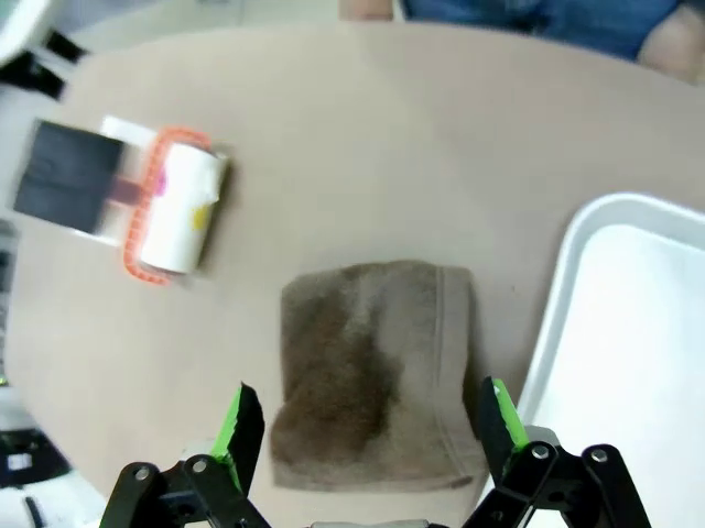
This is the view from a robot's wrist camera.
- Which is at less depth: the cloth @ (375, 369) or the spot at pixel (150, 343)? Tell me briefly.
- Going with the cloth @ (375, 369).
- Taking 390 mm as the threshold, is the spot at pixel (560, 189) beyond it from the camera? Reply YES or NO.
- NO.
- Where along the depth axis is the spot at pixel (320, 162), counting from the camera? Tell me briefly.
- Roughly 320 mm from the viewpoint.
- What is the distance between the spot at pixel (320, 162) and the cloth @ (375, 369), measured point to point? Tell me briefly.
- Straight line: 170 mm.
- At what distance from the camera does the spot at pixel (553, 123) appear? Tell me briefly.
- Around 257 mm.
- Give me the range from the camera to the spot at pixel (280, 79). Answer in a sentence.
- The depth is 349 mm.
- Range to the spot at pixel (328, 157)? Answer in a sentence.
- Its depth is about 318 mm.
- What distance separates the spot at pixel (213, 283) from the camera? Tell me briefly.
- 345 mm from the camera.
